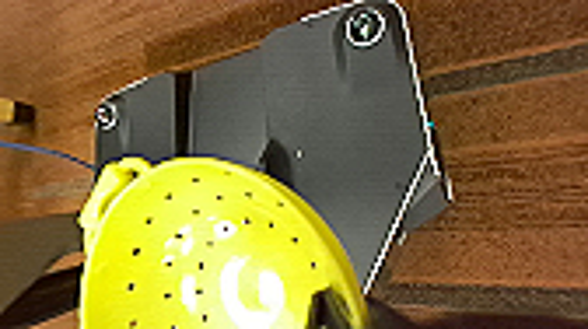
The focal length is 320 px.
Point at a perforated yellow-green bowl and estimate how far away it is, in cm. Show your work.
Location: (215, 253)
Endpoints: (85, 243), (337, 243)
Apparent size = 337 − 85 = 252 px
Physical size ≈ 10.6 cm
Distance from the camera = focal length × physical size / apparent size = 320 × 10.6 / 252 = 13.5 cm
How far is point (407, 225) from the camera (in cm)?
42.1
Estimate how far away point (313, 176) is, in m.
0.46
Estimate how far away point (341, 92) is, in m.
0.46
